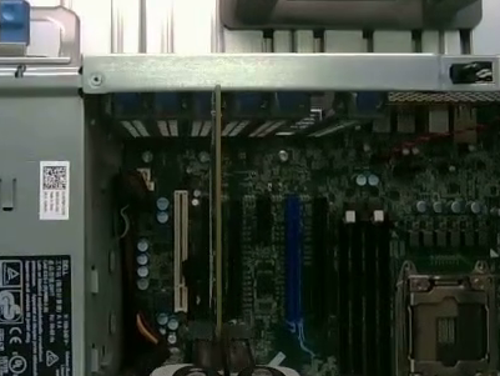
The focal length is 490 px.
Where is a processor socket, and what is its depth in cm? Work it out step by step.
Pixel: (447, 314)
Edges: (398, 328), (498, 328)
Size in pixels = 498 - 398 = 100 px
Real size ≈ 7.6 cm
Distance from the camera = focal length * real size / size in pixels = 490 * 7.6 / 100 = 37.2 cm
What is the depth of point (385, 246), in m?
0.362
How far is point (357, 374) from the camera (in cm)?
35.8
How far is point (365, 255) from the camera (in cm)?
36.2
